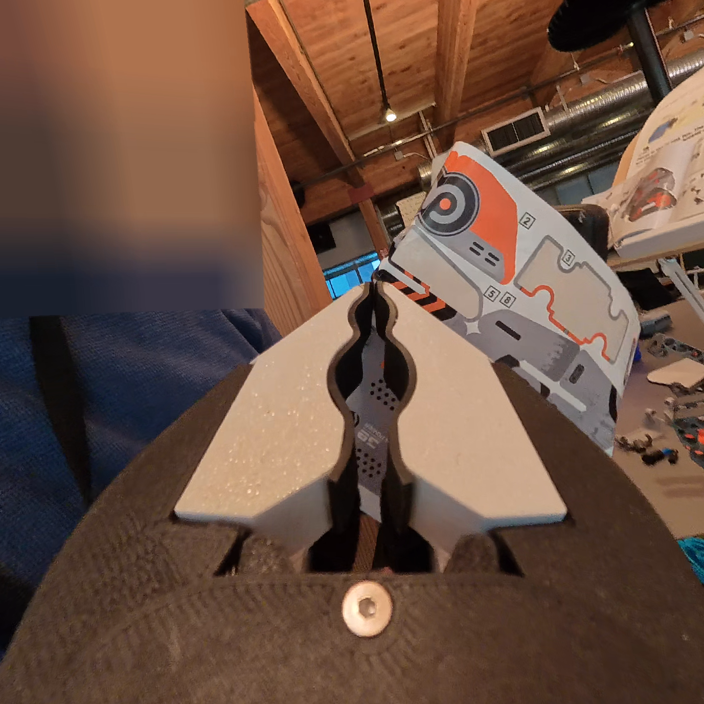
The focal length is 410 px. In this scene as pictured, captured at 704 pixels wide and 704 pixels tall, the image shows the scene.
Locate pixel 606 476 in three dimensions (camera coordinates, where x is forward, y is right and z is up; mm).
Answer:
(69, 44, -21)

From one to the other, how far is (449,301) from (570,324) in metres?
0.048

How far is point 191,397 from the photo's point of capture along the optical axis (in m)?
0.247

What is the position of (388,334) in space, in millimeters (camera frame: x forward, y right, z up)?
(104, 10, 5)

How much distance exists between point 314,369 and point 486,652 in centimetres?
5.9

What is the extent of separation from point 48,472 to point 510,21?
15.778 feet

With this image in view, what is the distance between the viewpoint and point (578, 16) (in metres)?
1.015

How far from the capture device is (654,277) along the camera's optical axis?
2.445m

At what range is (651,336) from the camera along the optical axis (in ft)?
2.235

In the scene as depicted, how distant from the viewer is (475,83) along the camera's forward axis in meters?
4.468

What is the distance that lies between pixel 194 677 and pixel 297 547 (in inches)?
1.11

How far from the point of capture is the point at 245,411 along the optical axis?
8.4cm

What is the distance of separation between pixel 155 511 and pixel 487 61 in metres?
5.277

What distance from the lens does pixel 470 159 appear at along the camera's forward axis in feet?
0.471

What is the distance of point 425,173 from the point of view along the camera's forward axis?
4.773 meters

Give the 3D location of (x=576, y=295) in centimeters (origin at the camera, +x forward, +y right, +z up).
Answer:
(15.1, 8.6, 2.2)

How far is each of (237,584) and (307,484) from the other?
19 millimetres

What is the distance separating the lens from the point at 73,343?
8.25 inches
